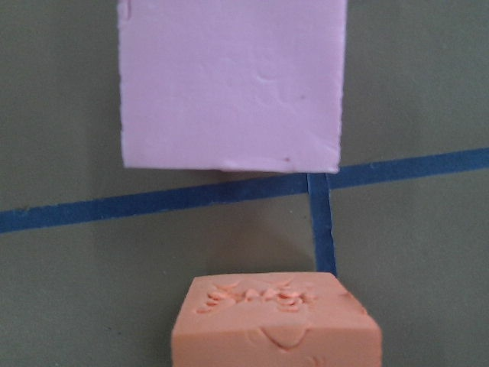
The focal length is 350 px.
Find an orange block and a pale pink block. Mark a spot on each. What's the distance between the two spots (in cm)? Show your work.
Orange block: pixel (275, 328), depth ~ 10.4 cm
Pale pink block: pixel (229, 84), depth ~ 9.8 cm
Offset across the image ~ 7.1 cm
Depth offset = 10.4 - 9.8 = 0.6 cm
Straight-line distance = sqrt(offset across the image**2 + depth offset**2) = sqrt(7.1**2 + 0.6**2) = 7.1 cm
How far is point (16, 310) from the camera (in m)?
0.16
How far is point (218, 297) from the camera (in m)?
0.13
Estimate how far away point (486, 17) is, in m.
0.16
